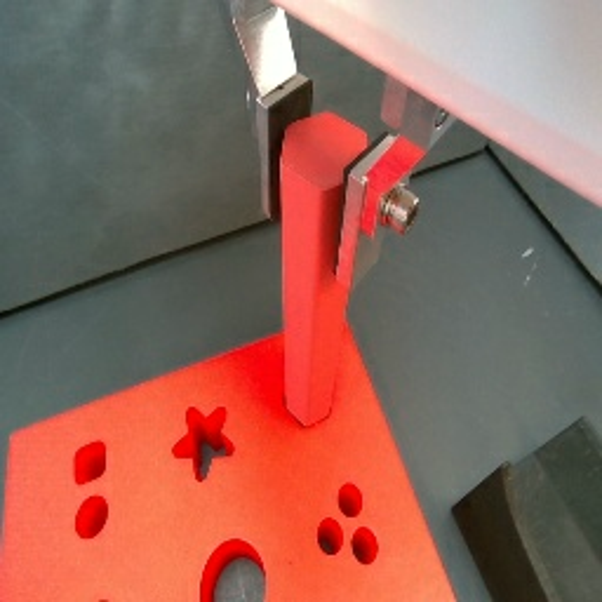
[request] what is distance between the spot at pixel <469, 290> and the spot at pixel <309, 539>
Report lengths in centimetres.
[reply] 24.6 cm
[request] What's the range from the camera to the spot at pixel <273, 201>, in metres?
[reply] 0.146 m
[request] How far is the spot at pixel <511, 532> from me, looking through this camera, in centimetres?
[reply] 20.9 cm
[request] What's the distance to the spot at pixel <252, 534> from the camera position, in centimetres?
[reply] 20.8 cm
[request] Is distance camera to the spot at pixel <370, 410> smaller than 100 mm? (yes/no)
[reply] no
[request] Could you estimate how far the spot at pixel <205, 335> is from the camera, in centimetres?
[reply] 32.3 cm
